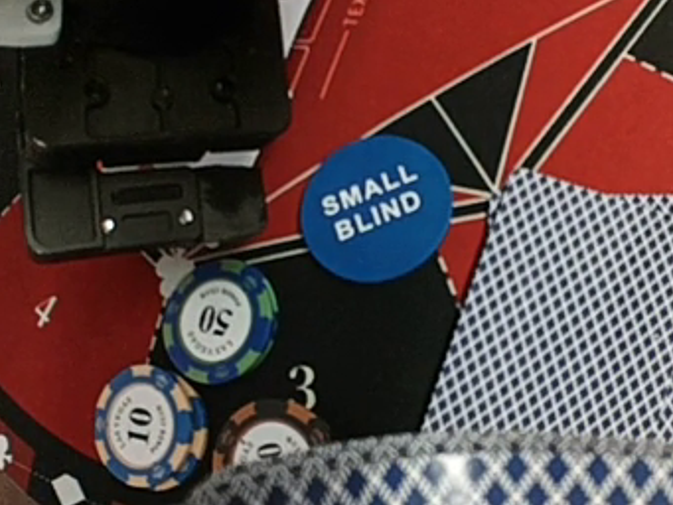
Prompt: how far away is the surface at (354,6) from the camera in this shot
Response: approx. 9.3 inches

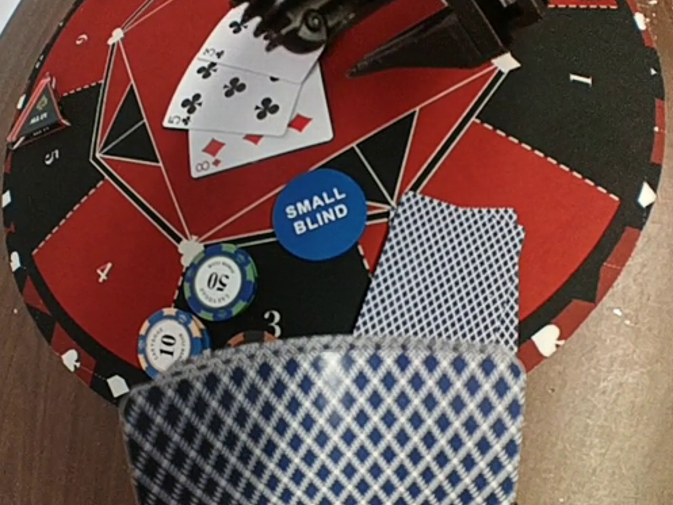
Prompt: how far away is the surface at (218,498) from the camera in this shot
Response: approx. 2.4 inches

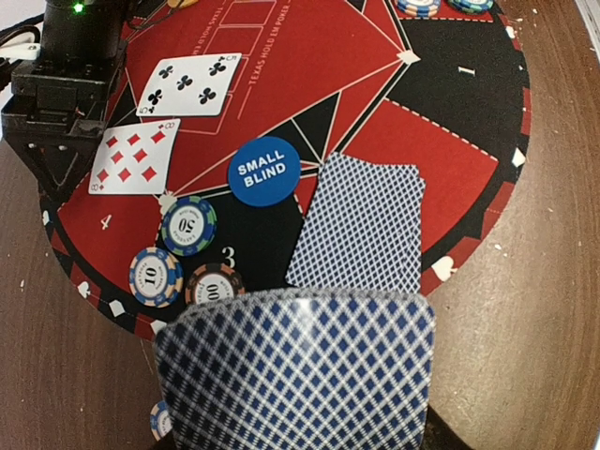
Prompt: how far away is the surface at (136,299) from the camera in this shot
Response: approx. 7.9 inches

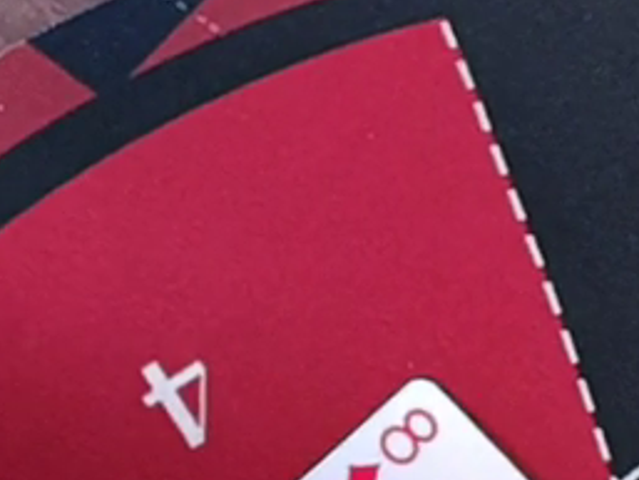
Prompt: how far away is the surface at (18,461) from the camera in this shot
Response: approx. 4.4 inches

